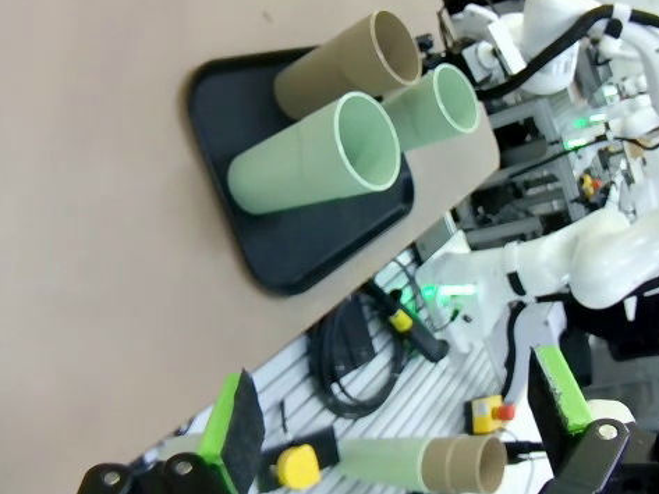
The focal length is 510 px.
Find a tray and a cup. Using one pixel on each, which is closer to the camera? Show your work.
Tray: at (291, 248), depth: about 54.9 cm
Cup: at (372, 57), depth: about 49.5 cm
Depths: 49.5 < 54.9
Closer: cup
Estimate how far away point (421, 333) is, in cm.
87.5
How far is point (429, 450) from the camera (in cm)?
60.9
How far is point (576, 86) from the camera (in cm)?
207.1
